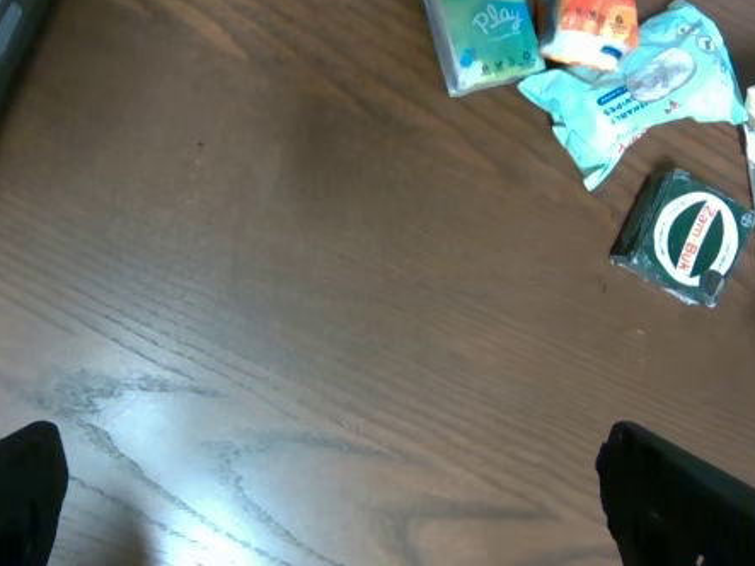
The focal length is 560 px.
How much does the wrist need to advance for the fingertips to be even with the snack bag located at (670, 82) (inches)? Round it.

10in

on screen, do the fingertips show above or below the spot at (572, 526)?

above

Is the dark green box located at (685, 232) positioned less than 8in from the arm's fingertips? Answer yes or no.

no

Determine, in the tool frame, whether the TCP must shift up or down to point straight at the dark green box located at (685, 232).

down

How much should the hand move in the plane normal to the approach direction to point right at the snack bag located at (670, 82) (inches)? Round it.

right by 8in; up by 1in

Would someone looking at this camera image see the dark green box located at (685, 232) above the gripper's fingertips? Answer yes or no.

yes

